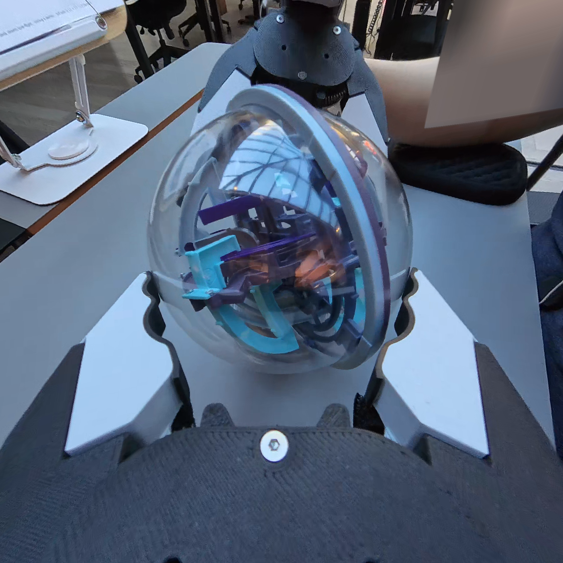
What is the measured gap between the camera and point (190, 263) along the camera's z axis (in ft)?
0.332

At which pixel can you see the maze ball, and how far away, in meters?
[280,228], 0.094 meters

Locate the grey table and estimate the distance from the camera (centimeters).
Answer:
(76, 259), 28.9 centimeters

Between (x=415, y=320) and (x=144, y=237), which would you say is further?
(x=144, y=237)

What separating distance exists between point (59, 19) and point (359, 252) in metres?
0.459

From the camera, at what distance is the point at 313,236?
0.092 metres

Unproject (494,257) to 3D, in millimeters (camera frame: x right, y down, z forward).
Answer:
(240, -27, 266)

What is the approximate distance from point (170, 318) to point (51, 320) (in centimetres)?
12.7

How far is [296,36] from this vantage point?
6.54 inches

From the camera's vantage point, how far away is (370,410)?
19.2 cm

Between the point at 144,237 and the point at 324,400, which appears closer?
the point at 324,400

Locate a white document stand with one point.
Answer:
(76, 146)

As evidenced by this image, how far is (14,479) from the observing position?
4.9cm

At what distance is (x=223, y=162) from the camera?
0.098 meters

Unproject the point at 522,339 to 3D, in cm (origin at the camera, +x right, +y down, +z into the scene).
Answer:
(22.4, 5.4, 21.9)

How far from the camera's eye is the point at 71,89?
236.5 cm

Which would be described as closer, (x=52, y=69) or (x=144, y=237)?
(x=144, y=237)

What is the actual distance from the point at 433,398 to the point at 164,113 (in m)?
0.603

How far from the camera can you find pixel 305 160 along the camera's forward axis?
90 millimetres

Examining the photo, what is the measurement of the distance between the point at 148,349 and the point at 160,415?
0.070ft
